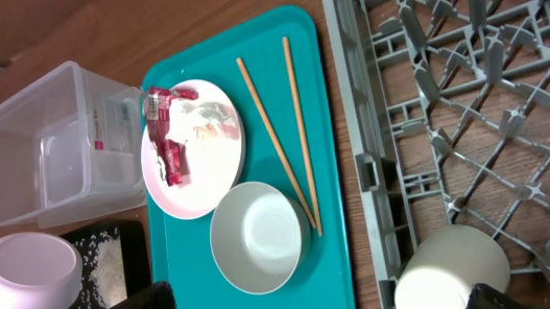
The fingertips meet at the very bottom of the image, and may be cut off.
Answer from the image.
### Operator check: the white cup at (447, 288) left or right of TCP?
Right.

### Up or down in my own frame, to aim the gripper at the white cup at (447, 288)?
Down.

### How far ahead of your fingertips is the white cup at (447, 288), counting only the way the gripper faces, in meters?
Around 0.094m.

